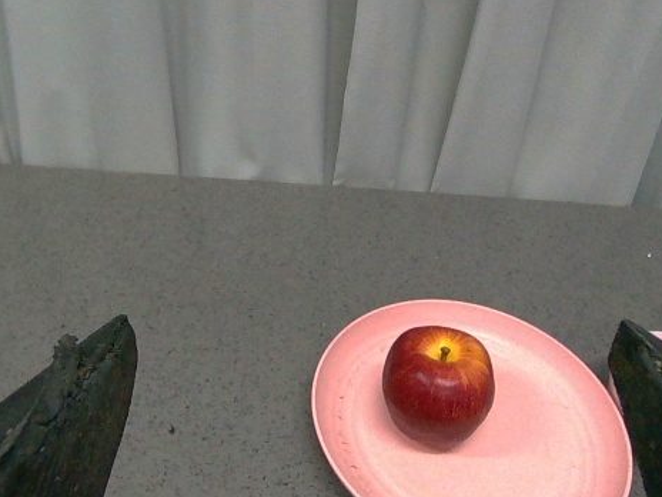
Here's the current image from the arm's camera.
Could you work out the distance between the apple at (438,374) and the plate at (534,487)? 10.6 cm
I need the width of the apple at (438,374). 7.5 cm
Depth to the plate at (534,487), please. 38.7 cm
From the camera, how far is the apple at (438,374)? 37.6 cm
